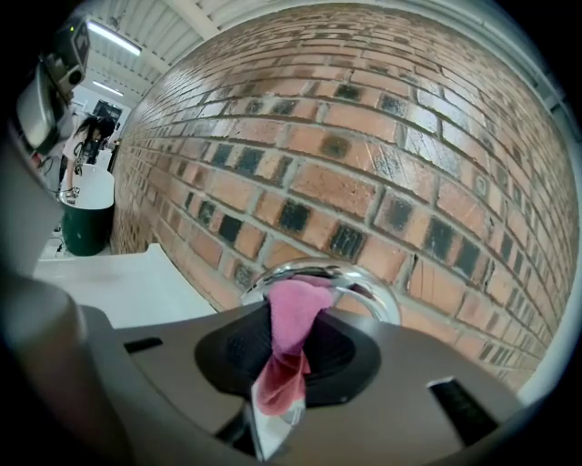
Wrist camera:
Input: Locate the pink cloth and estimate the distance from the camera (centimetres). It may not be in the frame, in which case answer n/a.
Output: [289, 331], 8.3 cm
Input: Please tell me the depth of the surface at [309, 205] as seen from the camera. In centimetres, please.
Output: Approx. 18.5 cm.
